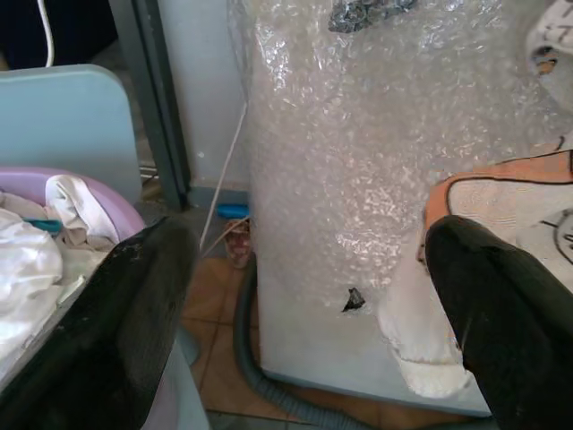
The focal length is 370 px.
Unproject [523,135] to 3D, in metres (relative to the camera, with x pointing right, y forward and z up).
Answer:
(0.152, 0.232, 0.051)

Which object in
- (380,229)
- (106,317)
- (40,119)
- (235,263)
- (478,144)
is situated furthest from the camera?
(235,263)

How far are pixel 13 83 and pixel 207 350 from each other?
2.268ft

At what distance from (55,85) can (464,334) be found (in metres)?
0.437

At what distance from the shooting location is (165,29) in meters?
0.806

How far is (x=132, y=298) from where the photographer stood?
6.4 centimetres

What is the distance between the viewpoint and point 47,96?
37.6cm

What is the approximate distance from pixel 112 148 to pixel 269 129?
0.240 metres

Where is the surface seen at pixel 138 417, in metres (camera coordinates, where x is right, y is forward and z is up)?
(-0.029, 0.069, -0.039)

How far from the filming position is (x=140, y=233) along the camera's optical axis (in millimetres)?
84

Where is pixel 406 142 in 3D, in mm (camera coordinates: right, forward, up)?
(82, 253, 50)

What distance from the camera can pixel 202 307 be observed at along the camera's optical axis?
0.915 m

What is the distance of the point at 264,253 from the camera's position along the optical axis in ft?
1.344

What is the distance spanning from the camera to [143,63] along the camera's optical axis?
2.656 feet

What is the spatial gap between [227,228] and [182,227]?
91.8cm

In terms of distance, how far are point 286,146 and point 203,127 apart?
709 mm

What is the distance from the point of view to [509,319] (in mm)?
66

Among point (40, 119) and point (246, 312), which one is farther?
point (246, 312)

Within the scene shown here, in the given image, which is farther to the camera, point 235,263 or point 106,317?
point 235,263

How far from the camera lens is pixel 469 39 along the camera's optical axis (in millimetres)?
210

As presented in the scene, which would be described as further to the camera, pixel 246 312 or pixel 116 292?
pixel 246 312

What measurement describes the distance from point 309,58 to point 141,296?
211 millimetres

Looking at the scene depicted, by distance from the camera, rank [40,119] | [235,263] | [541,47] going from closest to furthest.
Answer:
[541,47] < [40,119] < [235,263]
